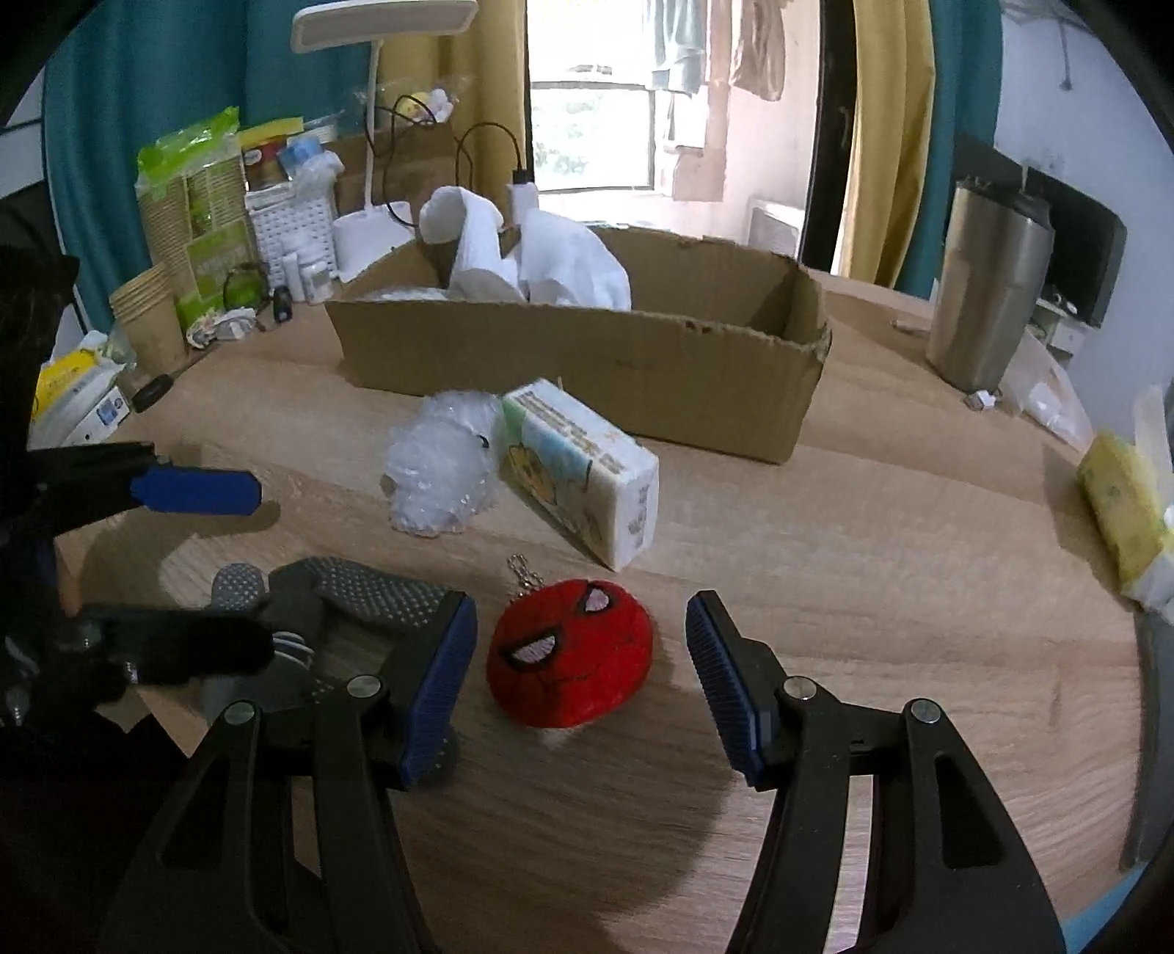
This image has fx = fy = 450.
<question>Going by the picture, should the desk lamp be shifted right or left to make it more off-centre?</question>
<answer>Left.</answer>
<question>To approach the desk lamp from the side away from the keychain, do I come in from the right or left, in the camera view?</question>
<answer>Left.</answer>
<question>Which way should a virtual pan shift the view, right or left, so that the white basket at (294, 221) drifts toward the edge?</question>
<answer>Right.</answer>
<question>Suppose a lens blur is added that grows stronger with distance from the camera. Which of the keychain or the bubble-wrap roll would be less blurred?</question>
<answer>The keychain.</answer>
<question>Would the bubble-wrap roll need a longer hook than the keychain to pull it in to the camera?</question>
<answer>Yes.</answer>
